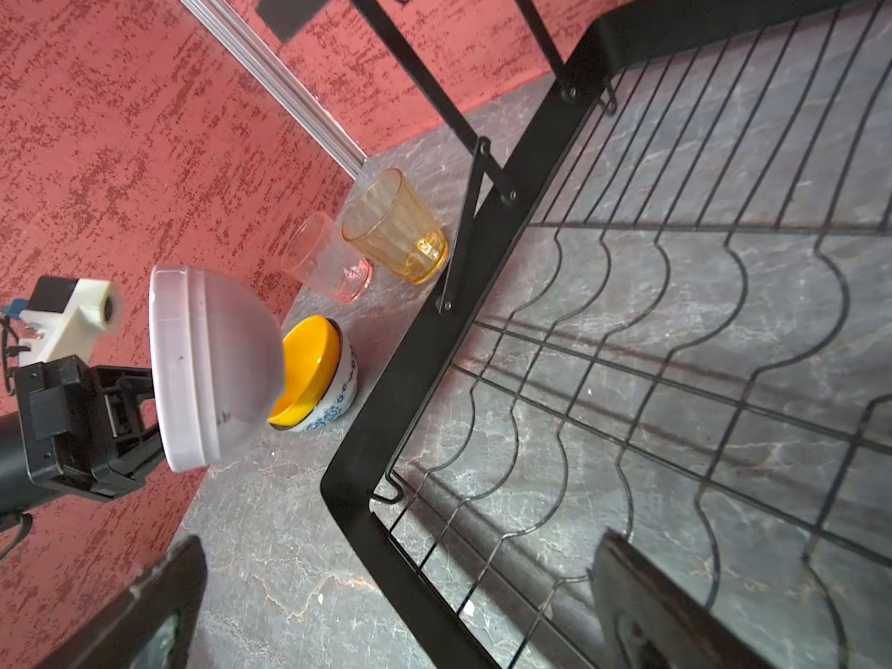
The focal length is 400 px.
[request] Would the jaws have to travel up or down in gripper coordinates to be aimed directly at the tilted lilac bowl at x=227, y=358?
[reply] down
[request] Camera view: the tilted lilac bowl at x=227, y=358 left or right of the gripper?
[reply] left
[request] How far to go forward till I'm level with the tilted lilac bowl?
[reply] about 13 cm
